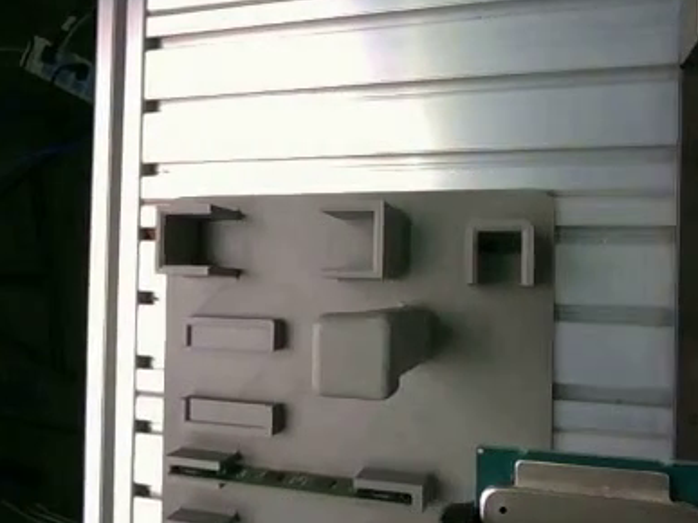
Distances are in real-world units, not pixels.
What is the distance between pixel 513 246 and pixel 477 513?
0.17 meters

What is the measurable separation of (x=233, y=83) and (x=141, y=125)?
0.183ft

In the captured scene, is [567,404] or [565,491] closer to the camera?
[565,491]

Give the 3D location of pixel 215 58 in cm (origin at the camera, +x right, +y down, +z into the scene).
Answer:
(-7.1, -10.7, 37.4)

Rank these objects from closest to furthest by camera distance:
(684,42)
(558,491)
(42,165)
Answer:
(558,491), (684,42), (42,165)

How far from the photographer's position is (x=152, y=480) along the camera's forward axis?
1.206 feet

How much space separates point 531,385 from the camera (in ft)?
1.08

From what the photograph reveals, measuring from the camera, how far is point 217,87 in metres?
0.37

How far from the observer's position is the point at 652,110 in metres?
0.32

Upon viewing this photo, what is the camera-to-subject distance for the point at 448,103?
346 mm

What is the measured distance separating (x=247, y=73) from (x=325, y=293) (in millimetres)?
123

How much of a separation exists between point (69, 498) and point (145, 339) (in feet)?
3.85

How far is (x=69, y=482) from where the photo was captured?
136.8 cm

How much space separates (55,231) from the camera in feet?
4.52

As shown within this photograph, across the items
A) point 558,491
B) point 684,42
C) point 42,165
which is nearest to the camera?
point 558,491

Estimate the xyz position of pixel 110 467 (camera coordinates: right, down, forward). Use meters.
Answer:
(-0.127, 0.110, 0.368)

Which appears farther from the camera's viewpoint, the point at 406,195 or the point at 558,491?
the point at 406,195

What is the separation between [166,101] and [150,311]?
114 mm

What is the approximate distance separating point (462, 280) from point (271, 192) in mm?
105

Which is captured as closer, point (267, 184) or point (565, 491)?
point (565, 491)

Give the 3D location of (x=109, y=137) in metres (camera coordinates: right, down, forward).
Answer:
(-0.130, -0.067, 0.378)

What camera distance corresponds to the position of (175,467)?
1.124 feet

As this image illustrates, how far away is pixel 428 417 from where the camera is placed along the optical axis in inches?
13.24
